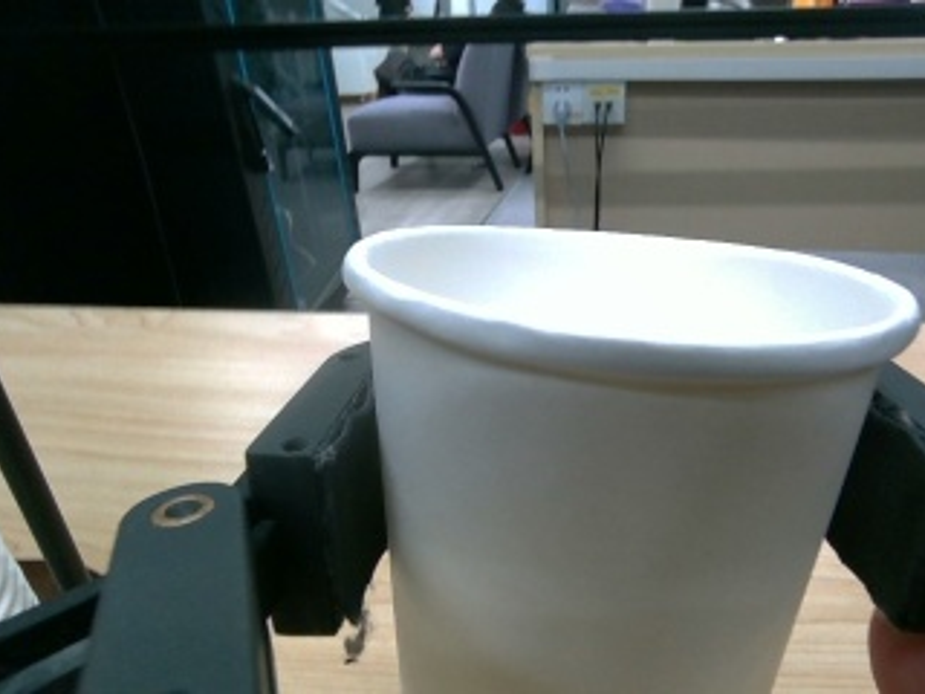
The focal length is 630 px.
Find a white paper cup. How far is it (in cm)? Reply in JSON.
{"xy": [628, 377], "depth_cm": 5.3}
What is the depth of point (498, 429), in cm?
5.9
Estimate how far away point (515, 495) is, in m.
0.061
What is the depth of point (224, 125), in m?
1.220
